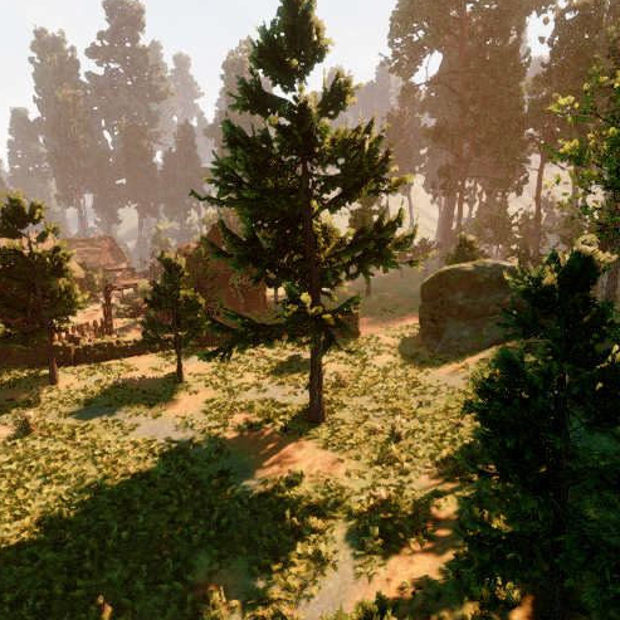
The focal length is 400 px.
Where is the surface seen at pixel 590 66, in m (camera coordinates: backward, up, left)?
(-42.20, 24.69, -28.35)

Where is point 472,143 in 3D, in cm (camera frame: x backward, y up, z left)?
(-4693, 1891, -1845)

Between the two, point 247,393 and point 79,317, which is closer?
point 247,393

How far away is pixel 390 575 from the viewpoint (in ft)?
27.4

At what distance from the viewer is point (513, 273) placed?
2143cm

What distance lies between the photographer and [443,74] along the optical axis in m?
54.8

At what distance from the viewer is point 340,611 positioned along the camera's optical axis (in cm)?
355

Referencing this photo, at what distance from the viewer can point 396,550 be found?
9.01m

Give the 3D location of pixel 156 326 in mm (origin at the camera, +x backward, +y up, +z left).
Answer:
(-17971, -747, 6950)

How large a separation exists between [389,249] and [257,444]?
27.0ft

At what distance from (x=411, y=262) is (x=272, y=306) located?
2798 cm

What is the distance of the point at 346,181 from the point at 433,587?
10.7 m

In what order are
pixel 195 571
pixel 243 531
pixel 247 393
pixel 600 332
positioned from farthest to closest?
pixel 247 393 > pixel 243 531 > pixel 195 571 > pixel 600 332

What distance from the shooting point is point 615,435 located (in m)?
5.66

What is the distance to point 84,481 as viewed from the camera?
12.5 m

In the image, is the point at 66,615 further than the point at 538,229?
No

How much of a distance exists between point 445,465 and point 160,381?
13.6m

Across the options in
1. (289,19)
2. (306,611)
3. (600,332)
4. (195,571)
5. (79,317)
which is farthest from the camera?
(79,317)

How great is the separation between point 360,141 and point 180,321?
12.1 metres

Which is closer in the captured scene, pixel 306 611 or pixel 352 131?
pixel 306 611

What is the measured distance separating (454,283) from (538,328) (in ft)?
58.2

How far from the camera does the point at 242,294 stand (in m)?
37.8

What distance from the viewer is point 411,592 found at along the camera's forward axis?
773 centimetres
